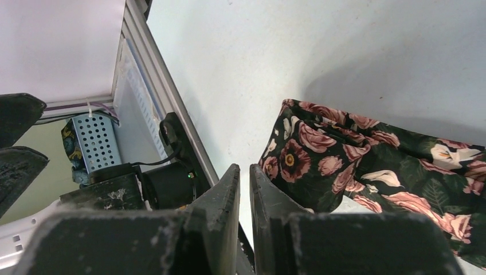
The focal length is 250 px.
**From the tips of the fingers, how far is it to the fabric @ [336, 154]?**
5.4 cm

